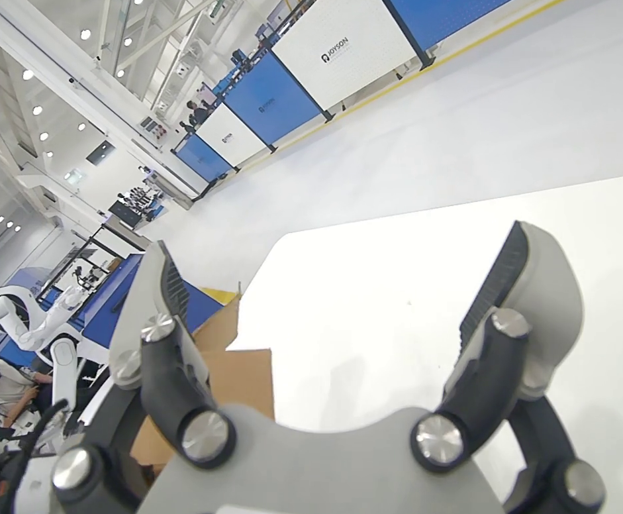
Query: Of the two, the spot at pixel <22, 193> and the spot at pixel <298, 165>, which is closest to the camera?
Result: the spot at pixel <298, 165>
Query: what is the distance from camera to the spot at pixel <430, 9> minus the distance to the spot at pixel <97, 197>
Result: -311 centimeters
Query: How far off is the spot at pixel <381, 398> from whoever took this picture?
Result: 40 centimeters
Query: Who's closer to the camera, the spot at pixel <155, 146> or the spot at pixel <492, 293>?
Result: the spot at pixel <492, 293>
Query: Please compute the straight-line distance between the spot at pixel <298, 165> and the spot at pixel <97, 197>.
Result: 415 centimeters
